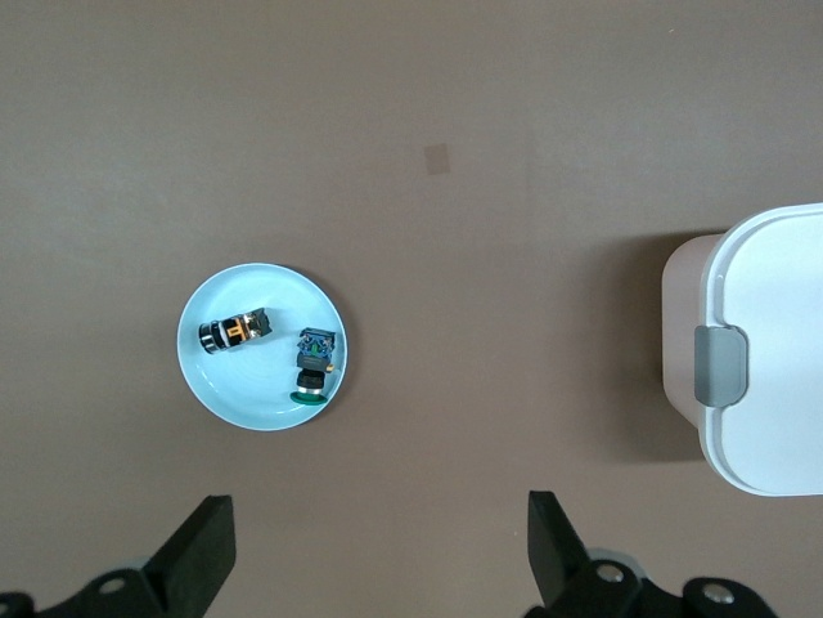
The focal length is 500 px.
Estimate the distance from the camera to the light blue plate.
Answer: 0.556 metres
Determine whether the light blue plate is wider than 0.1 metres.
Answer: yes
